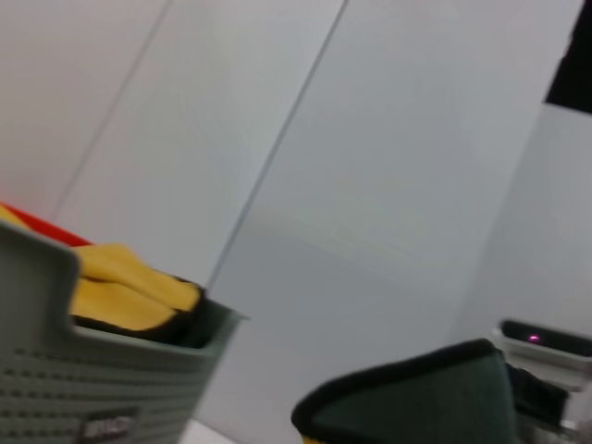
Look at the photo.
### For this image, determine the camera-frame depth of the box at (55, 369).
Relative to the camera, the box at (55, 369) sits at a depth of 11.1 in.

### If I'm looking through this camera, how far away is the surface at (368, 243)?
Relative to the camera, the surface at (368, 243) sits at a depth of 37.4 in.

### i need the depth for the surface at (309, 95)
The surface at (309, 95) appears at a camera distance of 40.4 in.

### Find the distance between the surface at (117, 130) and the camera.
The estimated depth of the surface at (117, 130) from the camera is 25.9 in.

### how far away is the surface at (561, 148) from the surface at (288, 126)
The 3D distance between the surface at (288, 126) and the surface at (561, 148) comes to 37.6 in.

